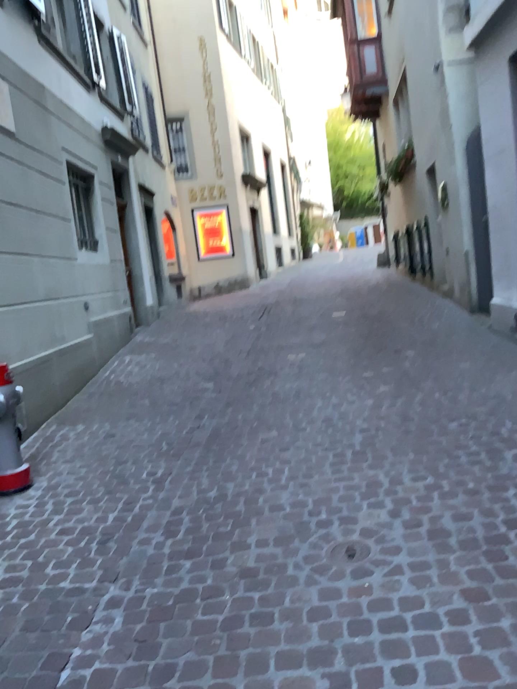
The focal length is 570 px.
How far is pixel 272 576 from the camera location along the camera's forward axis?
2.18 m

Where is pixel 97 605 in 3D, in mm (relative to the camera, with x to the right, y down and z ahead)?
(-616, 1033, 2203)

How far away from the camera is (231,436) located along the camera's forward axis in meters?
3.74

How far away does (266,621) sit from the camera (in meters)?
1.94

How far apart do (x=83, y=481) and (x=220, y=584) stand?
56.9 inches

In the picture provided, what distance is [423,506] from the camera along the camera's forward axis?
8.05ft

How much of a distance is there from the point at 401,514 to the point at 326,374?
2349 millimetres

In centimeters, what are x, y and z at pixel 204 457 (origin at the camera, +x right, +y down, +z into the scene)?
(-32, 73, 346)

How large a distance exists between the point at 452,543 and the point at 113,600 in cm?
132

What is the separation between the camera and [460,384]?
3.91m

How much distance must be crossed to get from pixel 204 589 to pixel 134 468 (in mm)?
1393

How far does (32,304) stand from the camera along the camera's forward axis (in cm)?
484

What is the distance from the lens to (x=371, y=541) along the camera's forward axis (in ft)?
7.47

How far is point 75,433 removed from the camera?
417 cm

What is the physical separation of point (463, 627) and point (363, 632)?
0.30 meters

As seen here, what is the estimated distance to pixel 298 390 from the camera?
4449 mm

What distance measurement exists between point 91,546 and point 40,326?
2.78 metres

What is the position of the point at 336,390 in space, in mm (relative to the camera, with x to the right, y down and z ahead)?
(591, 397, 4273)
